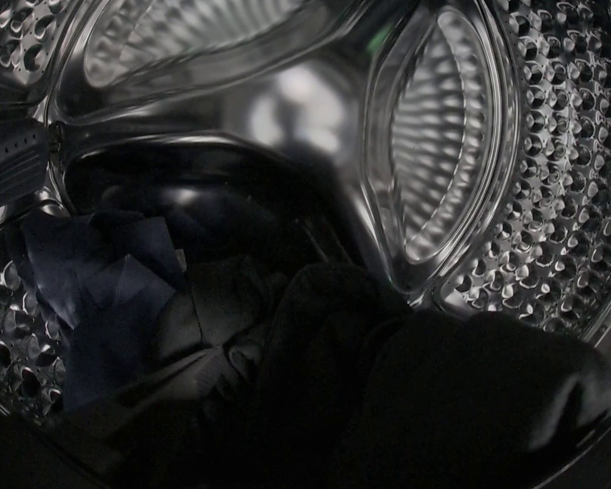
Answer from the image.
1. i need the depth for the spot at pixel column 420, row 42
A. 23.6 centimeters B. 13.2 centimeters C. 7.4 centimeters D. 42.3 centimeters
B
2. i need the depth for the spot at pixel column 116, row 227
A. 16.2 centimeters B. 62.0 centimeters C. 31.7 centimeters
A
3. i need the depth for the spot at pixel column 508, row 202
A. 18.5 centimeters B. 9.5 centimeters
A
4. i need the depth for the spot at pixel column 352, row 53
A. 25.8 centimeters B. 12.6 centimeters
B
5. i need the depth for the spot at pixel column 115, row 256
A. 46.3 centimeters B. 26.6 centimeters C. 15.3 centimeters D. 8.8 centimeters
C
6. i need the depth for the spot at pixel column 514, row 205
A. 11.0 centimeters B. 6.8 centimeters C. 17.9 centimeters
C
